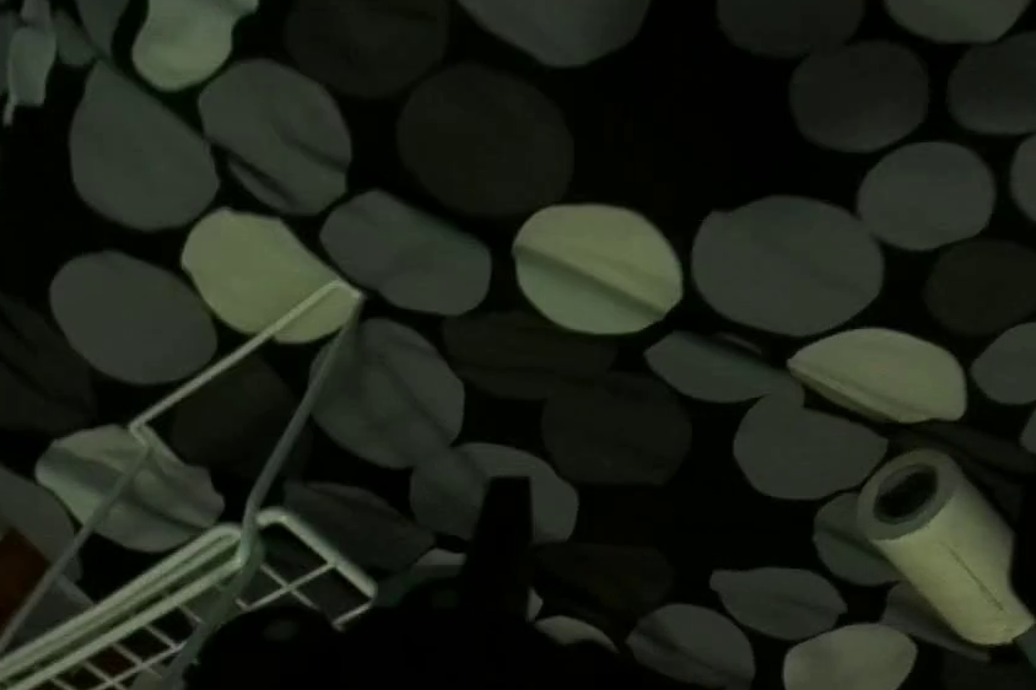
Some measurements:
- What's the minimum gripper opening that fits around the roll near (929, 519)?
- I'd say 5.9 centimeters.
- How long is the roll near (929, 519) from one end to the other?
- Somewhere around 12.2 centimeters.
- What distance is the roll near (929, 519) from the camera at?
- That's 47.2 centimeters.
